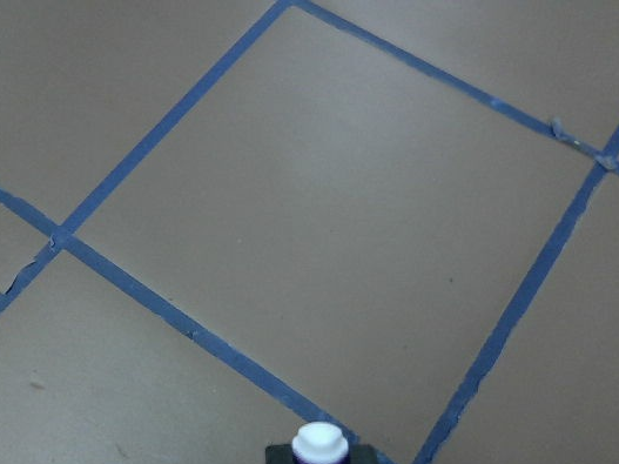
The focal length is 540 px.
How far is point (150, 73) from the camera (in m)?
0.371
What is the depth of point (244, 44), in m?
0.379
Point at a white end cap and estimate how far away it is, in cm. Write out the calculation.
Pixel: (318, 445)
Endpoints: (293, 443), (347, 443)
Span in the image = 347 − 293 = 54 px
Actual span ≈ 1.4 cm
Depth = focal length × actual span / span in the image = 540 × 1.4 / 54 = 14.0 cm
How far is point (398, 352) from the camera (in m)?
0.302
